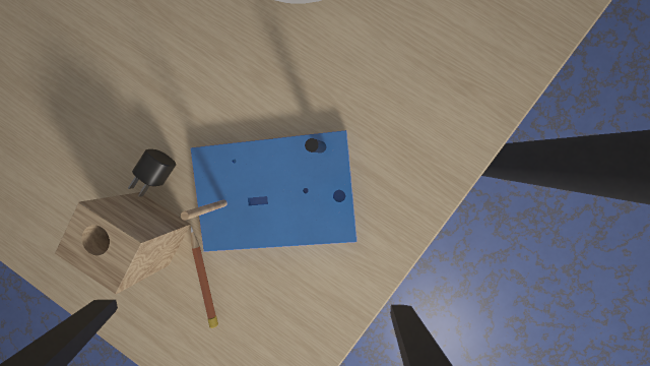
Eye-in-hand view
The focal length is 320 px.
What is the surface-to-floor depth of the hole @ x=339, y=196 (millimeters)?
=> 7 mm
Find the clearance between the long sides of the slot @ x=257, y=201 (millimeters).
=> 8 mm
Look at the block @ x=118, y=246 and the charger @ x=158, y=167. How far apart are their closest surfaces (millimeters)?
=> 6 mm
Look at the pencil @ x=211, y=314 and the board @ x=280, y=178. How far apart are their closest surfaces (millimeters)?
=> 6 mm
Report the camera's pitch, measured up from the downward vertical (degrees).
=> 9 deg
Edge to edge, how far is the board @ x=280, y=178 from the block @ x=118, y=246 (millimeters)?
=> 17 mm
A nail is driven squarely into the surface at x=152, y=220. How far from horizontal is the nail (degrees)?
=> 0 deg
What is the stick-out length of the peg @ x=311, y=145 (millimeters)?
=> 48 mm
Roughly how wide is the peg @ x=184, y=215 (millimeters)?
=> 7 mm
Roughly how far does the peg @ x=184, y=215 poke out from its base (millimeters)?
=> 67 mm
